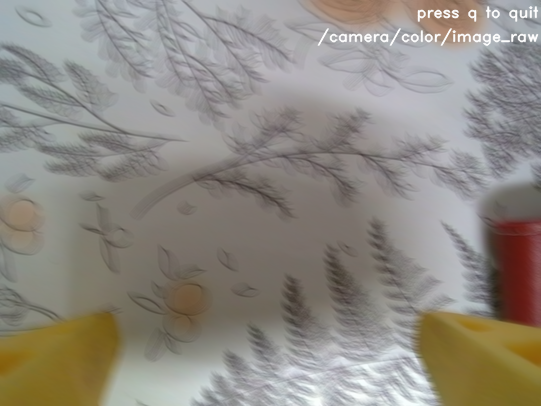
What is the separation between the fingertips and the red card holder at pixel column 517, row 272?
9.2 cm.
